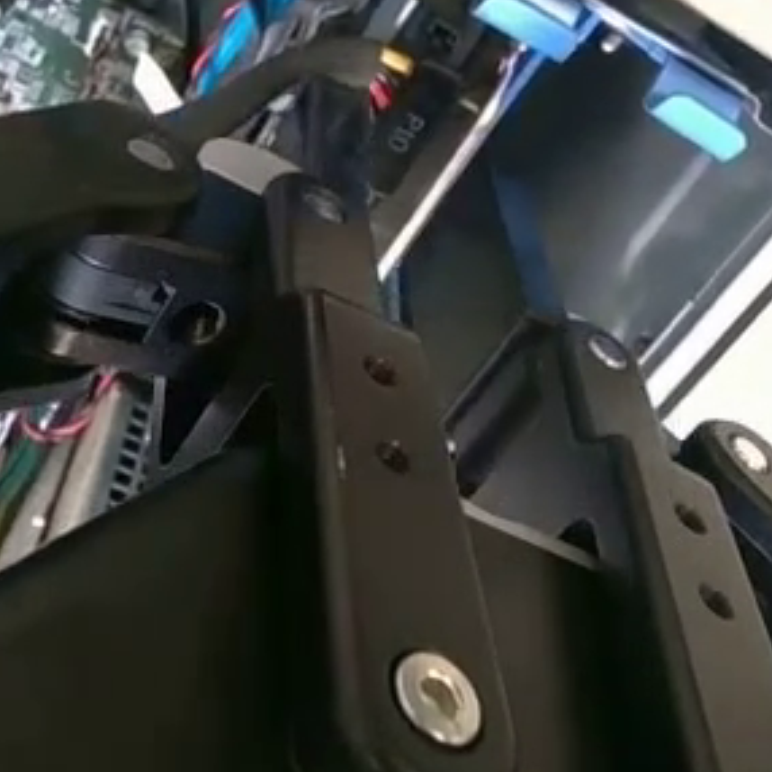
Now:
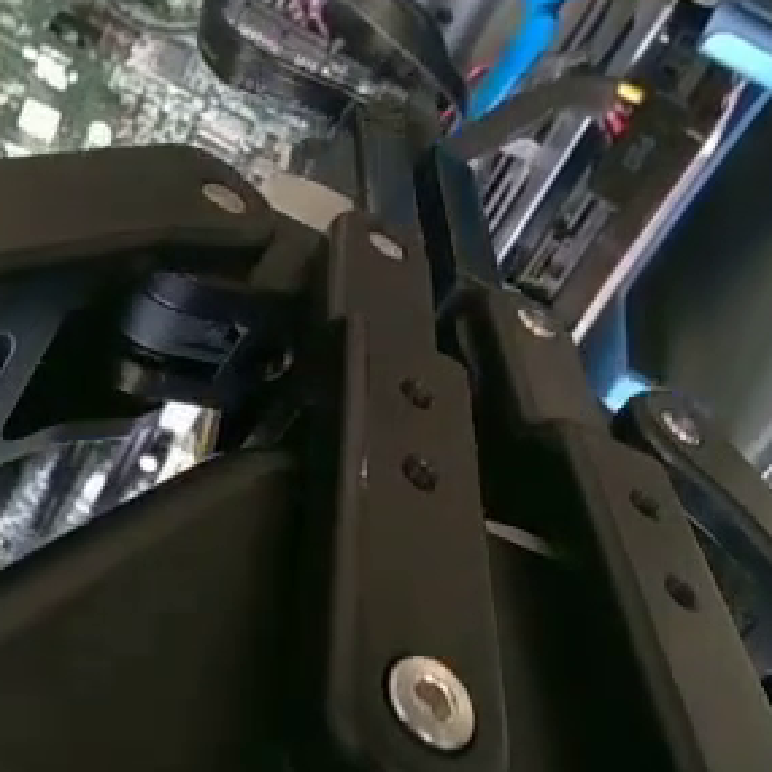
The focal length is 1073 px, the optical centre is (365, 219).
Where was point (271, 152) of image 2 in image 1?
[1, 91]
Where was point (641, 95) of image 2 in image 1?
[408, 65]
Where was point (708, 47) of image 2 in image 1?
[484, 9]
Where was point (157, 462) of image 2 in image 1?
out of view
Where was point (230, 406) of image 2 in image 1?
on the gripper
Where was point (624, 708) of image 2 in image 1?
on the gripper
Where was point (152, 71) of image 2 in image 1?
out of view
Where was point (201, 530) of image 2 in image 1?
on the gripper
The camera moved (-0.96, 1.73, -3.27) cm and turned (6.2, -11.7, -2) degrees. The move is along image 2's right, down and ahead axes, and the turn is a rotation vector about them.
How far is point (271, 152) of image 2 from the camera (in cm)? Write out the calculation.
Same point in image 1: (1, 91)
Lens distortion: small
With the camera's turn undone = (1, 91) rotated by (-6.2, 11.7, 2) degrees = (237, 203)
Disparity in y = 203 − 152 = 51 px
Pixels from centre = 203 − 219 = -16 px
Depth = (focal length × move down − pixels from centre × move ahead) ÷ disparity = (1073 × 1.73 − (-16) × (-3.27)) ÷ 51 = (1856.29 − 52.32) ÷ 51 = 1803.97 ÷ 51 = 35.4 cm
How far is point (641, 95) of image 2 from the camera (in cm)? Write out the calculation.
Same point in image 1: (408, 65)
Lens distortion: small
With the camera's turn undone = (408, 65) rotated by (-6.2, 11.7, 2) degrees = (635, 185)
Disparity in y = 185 − 95 = 90 px
Pixels from centre = 185 − 219 = -34 px
Depth = (focal length × move down − pixels from centre × move ahead) ÷ disparity = (1073 × 1.73 − (-34) × (-3.27)) ÷ 90 = (1856.29 − 111.18) ÷ 90 = 1745.11 ÷ 90 = 19.4 cm
